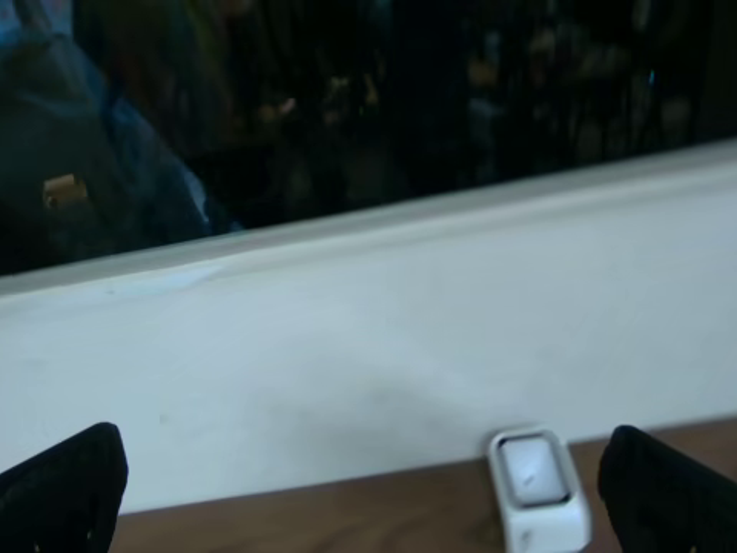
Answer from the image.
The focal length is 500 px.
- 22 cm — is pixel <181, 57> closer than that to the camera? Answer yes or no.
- no
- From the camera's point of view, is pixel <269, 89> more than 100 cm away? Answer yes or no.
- no
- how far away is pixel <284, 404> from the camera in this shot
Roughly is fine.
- roughly 63 cm
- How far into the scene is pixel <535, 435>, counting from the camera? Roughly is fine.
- roughly 62 cm
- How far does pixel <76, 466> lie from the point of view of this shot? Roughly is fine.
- roughly 8 cm
